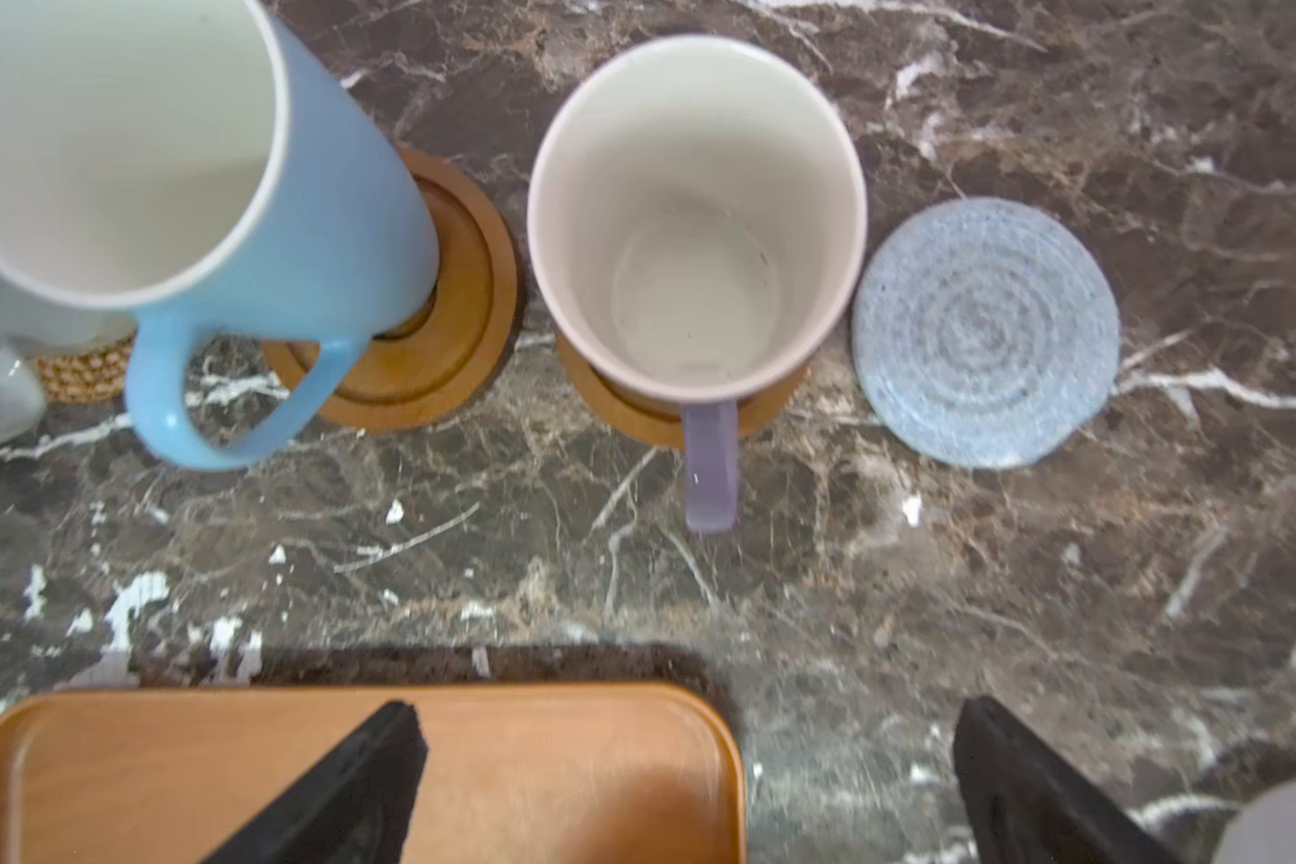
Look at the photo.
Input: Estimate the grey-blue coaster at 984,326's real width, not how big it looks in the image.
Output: 4.2 in, roughly.
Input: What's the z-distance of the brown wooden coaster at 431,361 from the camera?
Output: About 8.9 in.
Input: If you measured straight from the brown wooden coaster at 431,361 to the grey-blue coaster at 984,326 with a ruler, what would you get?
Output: It's about 8.9 in.
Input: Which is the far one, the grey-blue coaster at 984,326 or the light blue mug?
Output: The grey-blue coaster lies farther out.
